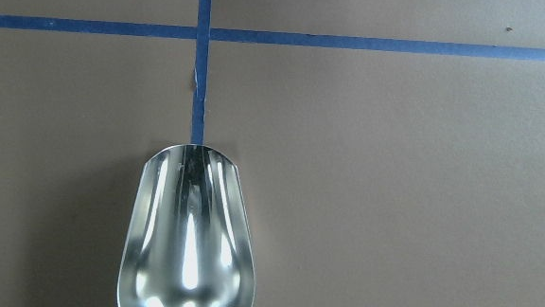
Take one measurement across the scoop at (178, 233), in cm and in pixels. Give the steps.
Physical size ≈ 8.9 cm
Opposite edges: (128, 233), (249, 233)
Size in the image = 249 - 128 = 121 px
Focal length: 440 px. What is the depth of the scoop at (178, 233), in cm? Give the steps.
Distance from the camera = focal length * physical size / size in the image = 440 * 8.9 / 121 = 32.4 cm
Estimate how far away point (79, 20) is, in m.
0.343
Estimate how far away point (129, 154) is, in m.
0.344
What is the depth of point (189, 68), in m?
0.348
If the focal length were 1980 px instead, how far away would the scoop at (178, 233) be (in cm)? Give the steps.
Distance from the camera = focal length * physical size / size in the image = 1980 * 8.9 / 121 = 145.6 cm
